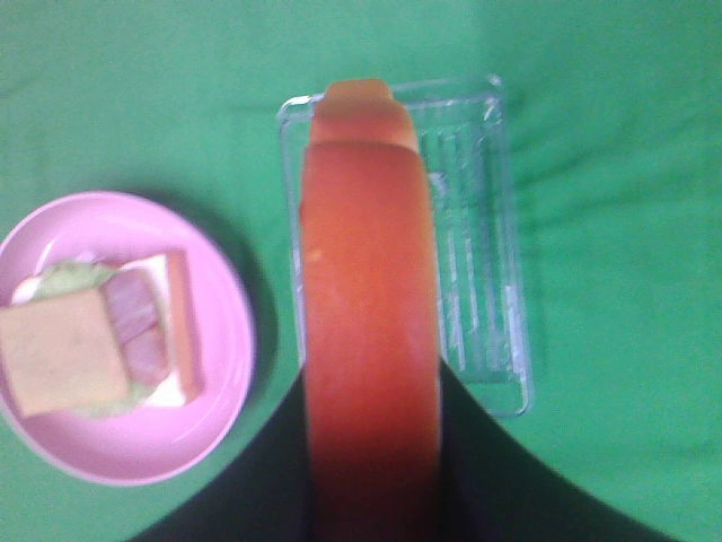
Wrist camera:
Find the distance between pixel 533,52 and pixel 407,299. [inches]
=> 12.9 in or so.
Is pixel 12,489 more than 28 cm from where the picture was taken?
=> Yep.
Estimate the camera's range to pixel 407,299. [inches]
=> It's roughly 2.9 in from the lens.
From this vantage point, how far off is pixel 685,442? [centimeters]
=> Its depth is about 34.4 cm.
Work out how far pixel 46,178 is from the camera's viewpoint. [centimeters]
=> 43.1 cm.
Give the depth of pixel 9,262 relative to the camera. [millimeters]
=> Maybe 412 mm.
